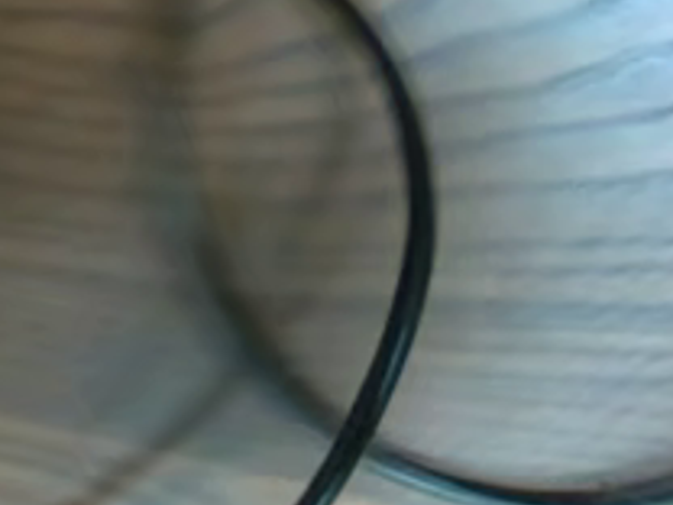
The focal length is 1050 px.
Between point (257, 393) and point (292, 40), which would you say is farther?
point (257, 393)

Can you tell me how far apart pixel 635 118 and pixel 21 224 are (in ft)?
0.43

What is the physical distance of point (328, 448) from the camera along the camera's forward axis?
0.25 m

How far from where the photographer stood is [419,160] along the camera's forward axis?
228 millimetres

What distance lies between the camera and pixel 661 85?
22.3 centimetres

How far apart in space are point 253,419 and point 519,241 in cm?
7.0

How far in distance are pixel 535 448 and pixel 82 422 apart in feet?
0.33

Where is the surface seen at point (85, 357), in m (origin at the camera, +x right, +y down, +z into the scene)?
(-0.059, 0.025, 0.243)

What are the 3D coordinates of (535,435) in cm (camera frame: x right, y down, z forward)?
(4.1, 3.9, 24.4)

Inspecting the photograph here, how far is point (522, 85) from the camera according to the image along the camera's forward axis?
224mm

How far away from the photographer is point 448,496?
0.817 feet

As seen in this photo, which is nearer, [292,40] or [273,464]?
[292,40]

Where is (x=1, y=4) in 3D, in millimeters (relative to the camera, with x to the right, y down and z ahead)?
(-73, -55, 221)

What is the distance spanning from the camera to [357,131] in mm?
227

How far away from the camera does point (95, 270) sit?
23.8cm

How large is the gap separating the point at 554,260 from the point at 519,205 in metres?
0.01

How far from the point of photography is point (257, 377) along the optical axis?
243 mm

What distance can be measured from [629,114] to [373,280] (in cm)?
5.9

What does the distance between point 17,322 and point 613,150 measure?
134 millimetres

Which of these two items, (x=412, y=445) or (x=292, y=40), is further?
(x=412, y=445)

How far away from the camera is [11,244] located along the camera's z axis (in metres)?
0.24
